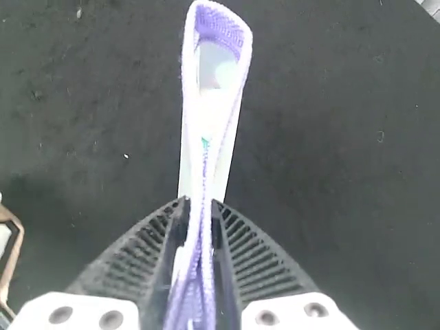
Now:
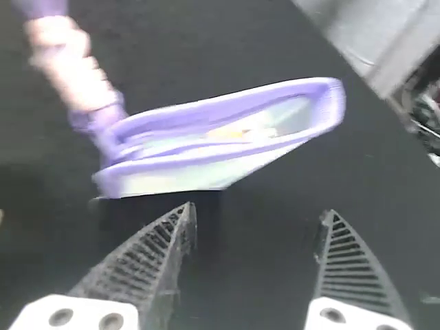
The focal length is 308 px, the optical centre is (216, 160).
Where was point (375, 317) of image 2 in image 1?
on the gripper
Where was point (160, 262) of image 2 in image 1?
on the gripper
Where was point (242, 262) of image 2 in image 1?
hidden
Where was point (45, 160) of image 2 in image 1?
[59, 166]
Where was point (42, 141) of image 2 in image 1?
[53, 147]
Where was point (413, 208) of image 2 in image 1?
out of view
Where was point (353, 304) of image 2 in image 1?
on the gripper
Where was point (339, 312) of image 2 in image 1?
on the gripper
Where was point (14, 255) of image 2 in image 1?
[45, 269]
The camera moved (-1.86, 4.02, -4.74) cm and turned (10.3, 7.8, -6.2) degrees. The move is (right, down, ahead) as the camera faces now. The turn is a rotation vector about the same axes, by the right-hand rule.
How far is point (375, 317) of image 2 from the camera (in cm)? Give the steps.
Same point in image 1: it moves with the camera, so can't triangulate
Depth by eye ~ 7.4 cm
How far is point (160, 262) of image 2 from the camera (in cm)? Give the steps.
Same point in image 1: it moves with the camera, so can't triangulate
Depth by eye ~ 10.0 cm
